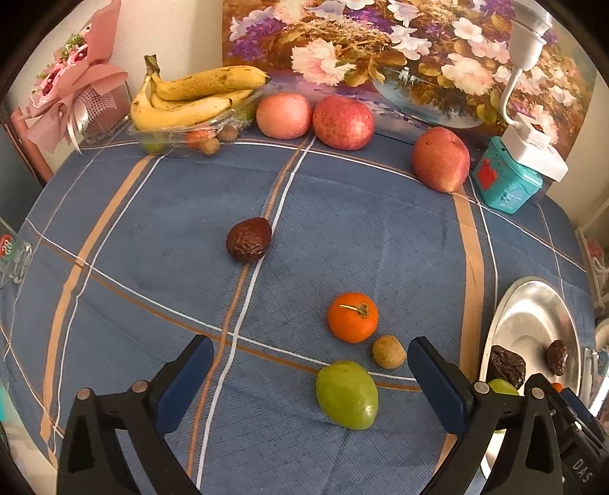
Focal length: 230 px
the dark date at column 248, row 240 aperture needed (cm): 3.8
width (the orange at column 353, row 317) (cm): 3.6
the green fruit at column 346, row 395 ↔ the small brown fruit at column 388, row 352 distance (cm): 4.3
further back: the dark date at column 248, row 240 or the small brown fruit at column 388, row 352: dark date
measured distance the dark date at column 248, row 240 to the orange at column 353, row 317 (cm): 9.4
